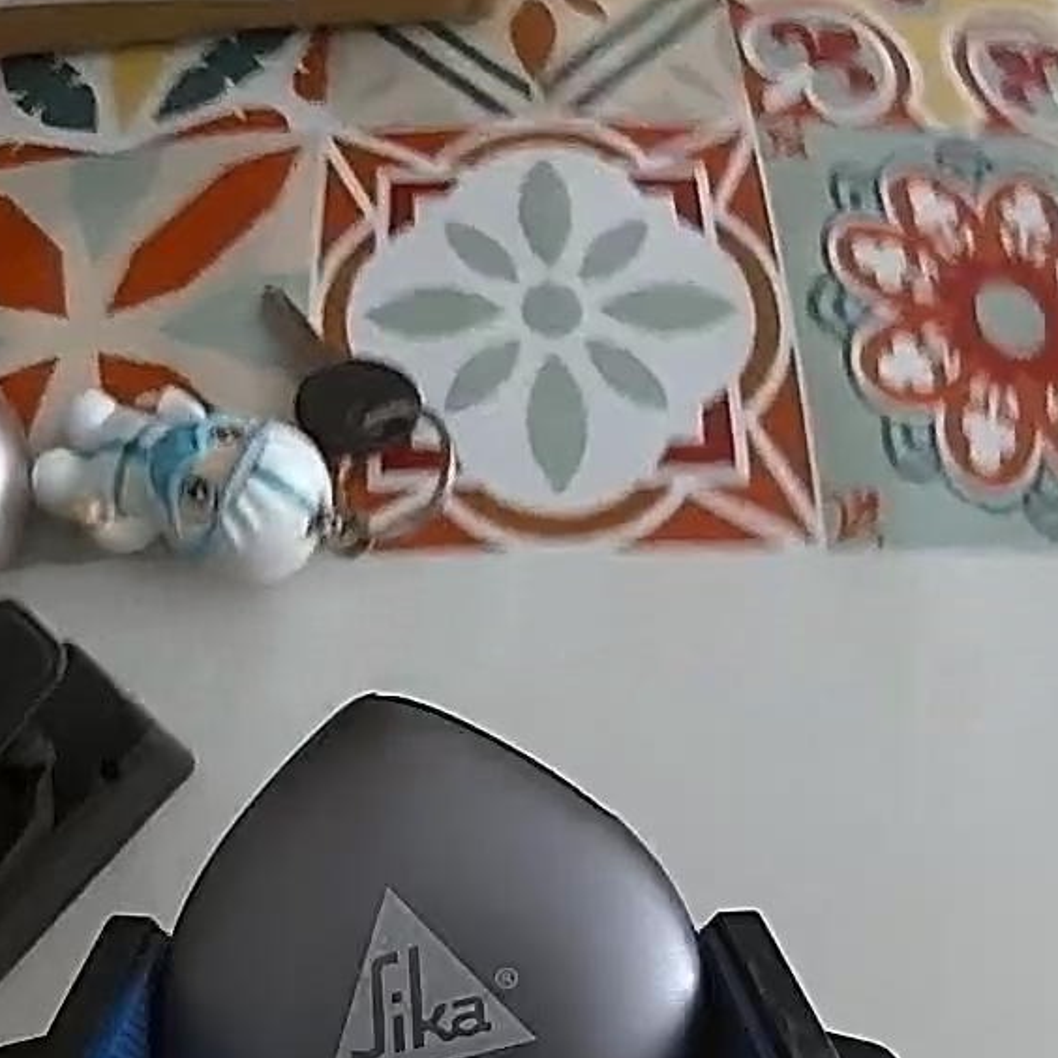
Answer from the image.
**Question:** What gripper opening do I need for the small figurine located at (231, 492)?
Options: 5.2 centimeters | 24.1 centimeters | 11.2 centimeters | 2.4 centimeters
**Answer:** 2.4 centimeters

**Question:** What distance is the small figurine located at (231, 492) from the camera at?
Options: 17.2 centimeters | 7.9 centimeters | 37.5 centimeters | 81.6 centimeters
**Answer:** 17.2 centimeters

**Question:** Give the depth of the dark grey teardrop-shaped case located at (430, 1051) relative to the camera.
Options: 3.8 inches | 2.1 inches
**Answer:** 3.8 inches

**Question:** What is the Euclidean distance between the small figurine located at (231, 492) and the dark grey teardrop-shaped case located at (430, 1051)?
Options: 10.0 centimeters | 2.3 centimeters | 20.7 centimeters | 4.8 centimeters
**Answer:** 10.0 centimeters

